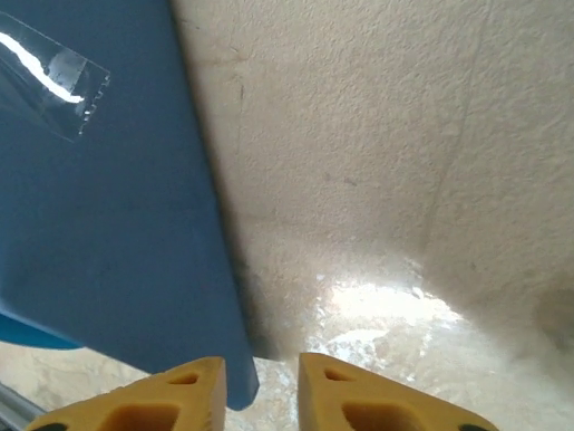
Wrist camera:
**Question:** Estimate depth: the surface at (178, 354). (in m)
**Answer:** 0.123 m.

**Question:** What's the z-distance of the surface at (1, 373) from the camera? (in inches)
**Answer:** 15.4 in.

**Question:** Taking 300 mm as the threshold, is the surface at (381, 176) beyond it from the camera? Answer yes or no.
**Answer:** No.

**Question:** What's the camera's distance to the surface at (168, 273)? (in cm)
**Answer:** 12.2 cm.

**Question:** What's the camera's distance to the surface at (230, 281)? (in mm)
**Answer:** 139 mm.

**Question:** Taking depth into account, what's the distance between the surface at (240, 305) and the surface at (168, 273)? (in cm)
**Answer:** 3.5 cm.

